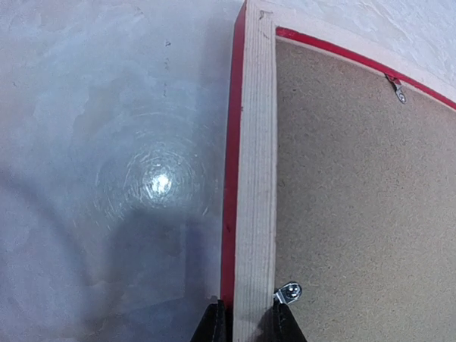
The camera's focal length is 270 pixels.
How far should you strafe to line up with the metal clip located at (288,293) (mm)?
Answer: 18 millimeters right to line up with the metal clip located at (288,293).
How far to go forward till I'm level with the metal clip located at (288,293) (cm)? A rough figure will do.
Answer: Approx. 1 centimeter.
